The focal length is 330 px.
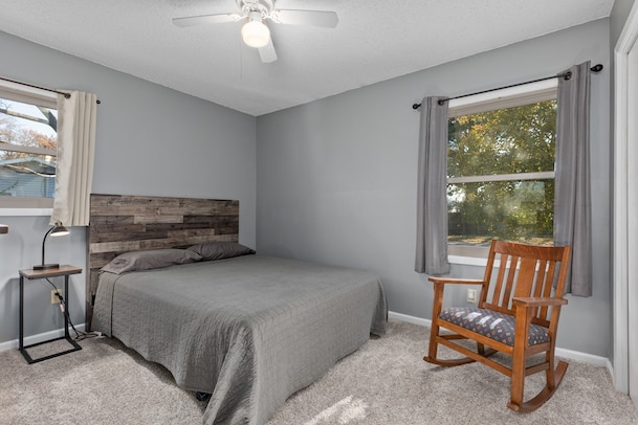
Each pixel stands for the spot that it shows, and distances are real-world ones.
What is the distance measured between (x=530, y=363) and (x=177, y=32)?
11.6 feet

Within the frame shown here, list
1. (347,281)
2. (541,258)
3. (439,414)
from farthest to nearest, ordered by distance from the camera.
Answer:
(347,281) → (541,258) → (439,414)

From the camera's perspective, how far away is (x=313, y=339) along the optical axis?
2057mm

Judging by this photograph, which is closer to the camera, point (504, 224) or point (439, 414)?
point (439, 414)

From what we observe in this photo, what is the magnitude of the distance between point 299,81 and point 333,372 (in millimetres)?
2703

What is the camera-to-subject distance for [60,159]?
2698 millimetres

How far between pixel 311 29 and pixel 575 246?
7.95ft

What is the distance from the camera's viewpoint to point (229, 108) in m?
4.18

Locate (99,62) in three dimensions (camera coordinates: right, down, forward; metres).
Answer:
(-2.00, -1.36, 2.96)

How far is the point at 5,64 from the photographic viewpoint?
8.20 ft

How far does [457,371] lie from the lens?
223 centimetres

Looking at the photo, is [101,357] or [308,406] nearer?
[308,406]

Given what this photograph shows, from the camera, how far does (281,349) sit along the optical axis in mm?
1817

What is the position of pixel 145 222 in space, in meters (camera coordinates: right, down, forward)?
(-1.74, 0.10, 3.27)

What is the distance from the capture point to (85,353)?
246cm

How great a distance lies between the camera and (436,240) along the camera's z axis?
9.45 ft

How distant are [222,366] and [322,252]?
223 cm

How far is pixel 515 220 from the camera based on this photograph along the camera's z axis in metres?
2.75

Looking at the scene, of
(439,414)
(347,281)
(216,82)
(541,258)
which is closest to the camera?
(439,414)

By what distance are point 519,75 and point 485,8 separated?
27.0 inches

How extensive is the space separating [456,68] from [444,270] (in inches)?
70.9

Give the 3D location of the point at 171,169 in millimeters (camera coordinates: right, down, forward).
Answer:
(-1602, -470, 3541)
